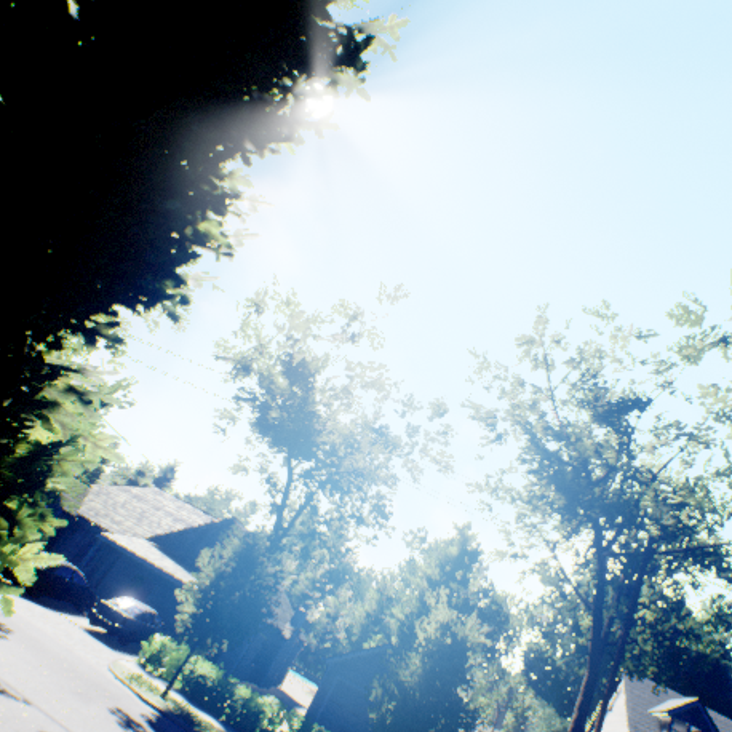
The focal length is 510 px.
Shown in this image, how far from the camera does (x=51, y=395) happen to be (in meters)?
6.54

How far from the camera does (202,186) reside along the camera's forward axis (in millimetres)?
6554

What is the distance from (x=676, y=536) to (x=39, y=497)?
64.1ft

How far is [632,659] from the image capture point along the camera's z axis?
204ft

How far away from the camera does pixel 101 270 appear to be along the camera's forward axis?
6.33 meters

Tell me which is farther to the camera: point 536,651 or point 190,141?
point 536,651

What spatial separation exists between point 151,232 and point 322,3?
14.7 feet

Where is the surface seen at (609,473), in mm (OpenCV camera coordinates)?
(10673, 4777, 21278)

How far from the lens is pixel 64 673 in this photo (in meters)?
14.2

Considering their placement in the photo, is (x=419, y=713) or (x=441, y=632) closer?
(x=419, y=713)

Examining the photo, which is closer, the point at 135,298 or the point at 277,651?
the point at 135,298

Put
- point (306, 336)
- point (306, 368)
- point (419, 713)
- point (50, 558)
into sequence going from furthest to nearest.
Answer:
1. point (306, 336)
2. point (306, 368)
3. point (419, 713)
4. point (50, 558)

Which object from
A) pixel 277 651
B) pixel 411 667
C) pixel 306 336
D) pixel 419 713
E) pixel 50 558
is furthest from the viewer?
pixel 277 651

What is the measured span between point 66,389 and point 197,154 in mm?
3576

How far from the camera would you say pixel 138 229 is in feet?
22.4

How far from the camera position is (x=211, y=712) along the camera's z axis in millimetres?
18292

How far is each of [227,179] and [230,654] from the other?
1133 inches

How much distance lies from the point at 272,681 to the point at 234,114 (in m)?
35.1

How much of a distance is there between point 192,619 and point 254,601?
2.15 meters

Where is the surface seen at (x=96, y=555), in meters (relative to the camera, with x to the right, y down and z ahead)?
(-17.26, 12.41, 33.00)

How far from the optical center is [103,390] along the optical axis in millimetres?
6365

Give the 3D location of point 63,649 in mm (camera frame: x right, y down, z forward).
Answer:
(-9786, 9295, 16343)

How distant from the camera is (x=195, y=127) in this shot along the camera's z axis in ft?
25.4
